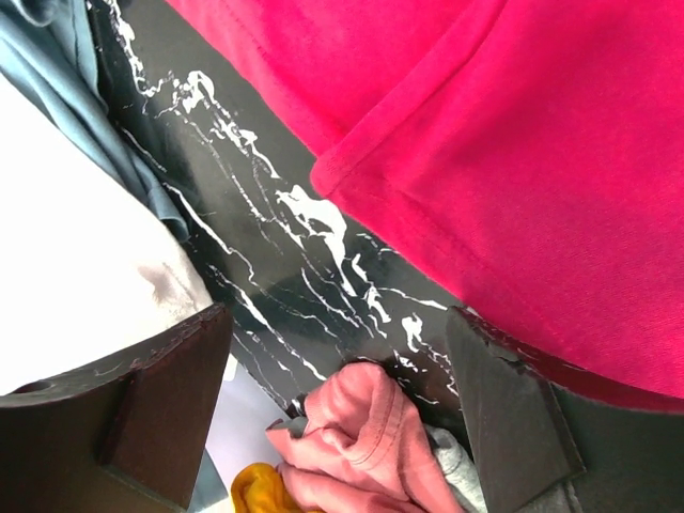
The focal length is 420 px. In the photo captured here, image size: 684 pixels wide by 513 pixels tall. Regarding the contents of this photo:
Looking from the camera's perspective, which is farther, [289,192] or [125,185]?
[125,185]

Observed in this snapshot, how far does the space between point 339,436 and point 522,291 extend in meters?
0.13

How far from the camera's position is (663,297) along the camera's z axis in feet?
0.33

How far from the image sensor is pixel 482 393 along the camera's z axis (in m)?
0.11

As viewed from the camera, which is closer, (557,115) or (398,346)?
(557,115)

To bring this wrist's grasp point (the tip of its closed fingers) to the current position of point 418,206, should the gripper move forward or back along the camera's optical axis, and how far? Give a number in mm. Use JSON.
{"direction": "back", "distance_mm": 19}

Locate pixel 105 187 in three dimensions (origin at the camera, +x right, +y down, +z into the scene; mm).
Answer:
(-144, -44, 250)

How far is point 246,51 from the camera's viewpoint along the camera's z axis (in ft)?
0.46

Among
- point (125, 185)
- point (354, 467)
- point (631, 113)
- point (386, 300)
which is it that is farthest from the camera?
point (125, 185)

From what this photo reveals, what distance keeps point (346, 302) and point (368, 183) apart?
8.3 centimetres

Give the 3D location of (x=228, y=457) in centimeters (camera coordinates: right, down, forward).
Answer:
(-10.8, 18.5, 38.7)

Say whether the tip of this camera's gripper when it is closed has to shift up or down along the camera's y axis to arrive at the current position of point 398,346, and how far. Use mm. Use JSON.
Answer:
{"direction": "down", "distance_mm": 21}

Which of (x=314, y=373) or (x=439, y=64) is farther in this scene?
(x=314, y=373)

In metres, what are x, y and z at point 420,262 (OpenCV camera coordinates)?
(0.025, 0.001, 0.138)

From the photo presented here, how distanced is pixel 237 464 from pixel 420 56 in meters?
0.39

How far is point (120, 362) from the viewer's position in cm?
8.8

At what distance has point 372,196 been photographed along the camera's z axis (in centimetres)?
13.4

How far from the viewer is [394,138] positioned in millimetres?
119

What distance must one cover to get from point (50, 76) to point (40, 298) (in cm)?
13.0

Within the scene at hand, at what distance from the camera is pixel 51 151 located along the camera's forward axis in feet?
0.81

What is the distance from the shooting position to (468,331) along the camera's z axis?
12.3 cm

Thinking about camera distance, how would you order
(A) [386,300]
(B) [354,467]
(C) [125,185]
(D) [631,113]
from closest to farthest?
(D) [631,113], (A) [386,300], (B) [354,467], (C) [125,185]

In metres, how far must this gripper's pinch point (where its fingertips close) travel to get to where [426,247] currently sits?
0.04

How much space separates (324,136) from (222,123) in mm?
73

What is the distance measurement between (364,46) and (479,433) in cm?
11.2

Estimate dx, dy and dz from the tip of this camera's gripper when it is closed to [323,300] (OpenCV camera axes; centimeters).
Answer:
(-0.9, 0.1, 6.6)

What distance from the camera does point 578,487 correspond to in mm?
69
